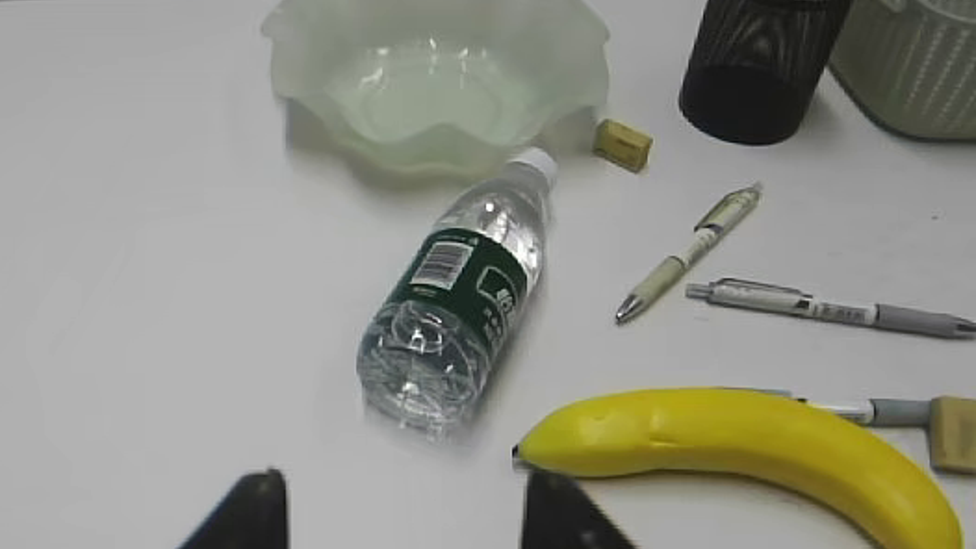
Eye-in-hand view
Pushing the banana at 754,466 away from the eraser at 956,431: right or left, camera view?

Left.

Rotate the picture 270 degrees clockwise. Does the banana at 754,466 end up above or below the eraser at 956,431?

Below.

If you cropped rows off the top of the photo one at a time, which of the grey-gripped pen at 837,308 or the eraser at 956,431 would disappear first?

The grey-gripped pen.

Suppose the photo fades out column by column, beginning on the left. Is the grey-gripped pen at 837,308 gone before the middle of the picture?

No.

